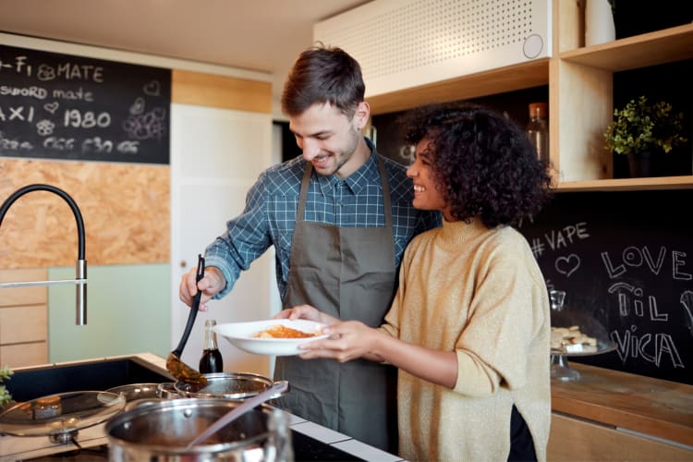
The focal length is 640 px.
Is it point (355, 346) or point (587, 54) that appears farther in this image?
point (587, 54)

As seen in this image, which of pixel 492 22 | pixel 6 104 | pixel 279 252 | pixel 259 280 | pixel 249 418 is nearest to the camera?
pixel 249 418

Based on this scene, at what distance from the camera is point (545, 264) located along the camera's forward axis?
8.63 feet

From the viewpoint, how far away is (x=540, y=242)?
2.65m

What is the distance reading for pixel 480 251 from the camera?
1.43 metres

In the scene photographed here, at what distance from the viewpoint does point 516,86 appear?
8.59 feet

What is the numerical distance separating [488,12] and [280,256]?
47.7 inches

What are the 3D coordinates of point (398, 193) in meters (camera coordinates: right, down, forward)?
(0.15, -0.11, 1.87)

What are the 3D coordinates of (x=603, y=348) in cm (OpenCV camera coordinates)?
(87, 40, 218)

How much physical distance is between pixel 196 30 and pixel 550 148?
6.71 feet

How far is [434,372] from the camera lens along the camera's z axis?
4.24 feet

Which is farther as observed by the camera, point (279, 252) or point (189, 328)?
point (279, 252)

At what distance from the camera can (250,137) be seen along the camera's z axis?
14.3ft

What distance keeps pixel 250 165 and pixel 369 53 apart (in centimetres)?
169

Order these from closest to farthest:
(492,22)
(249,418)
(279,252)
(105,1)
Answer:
(249,418), (279,252), (492,22), (105,1)

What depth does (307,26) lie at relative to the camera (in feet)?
10.8

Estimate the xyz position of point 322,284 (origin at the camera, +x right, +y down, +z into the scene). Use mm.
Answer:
(-69, 151, 1826)

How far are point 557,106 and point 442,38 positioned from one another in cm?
60

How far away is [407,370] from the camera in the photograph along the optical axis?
1.32 metres

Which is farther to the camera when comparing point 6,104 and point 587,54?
point 6,104

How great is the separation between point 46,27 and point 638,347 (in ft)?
10.4

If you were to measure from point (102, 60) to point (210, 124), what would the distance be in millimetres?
747

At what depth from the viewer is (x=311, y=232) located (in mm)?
1854
